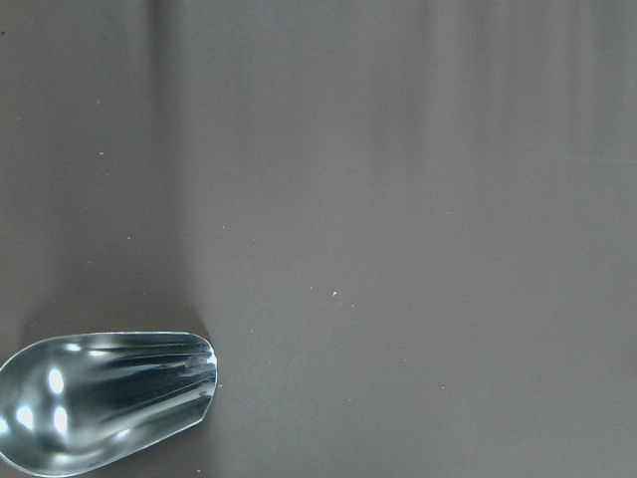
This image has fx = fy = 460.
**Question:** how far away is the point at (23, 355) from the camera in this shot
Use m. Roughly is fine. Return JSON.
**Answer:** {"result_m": 0.31}

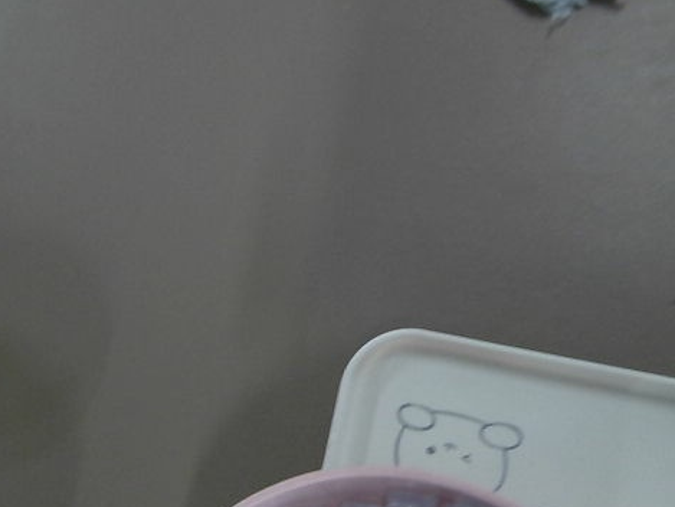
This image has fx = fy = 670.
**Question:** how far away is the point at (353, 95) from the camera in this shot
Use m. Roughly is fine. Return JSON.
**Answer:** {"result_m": 0.38}

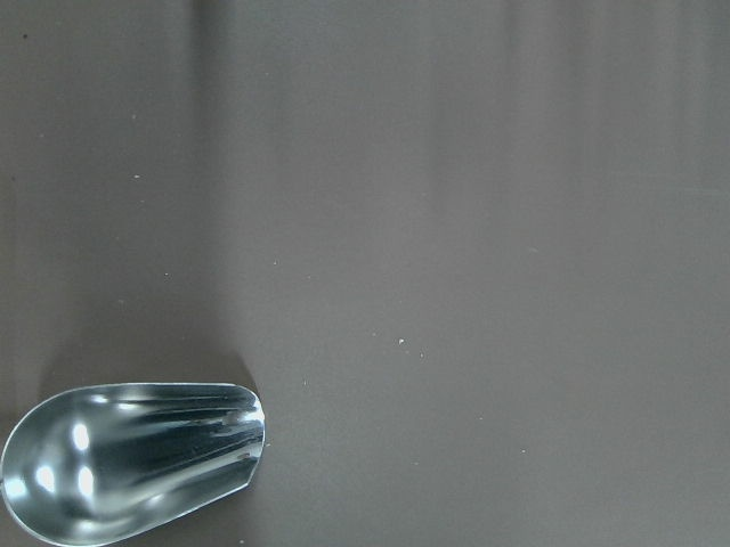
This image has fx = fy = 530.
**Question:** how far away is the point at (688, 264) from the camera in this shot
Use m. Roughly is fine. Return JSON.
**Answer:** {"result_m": 0.38}

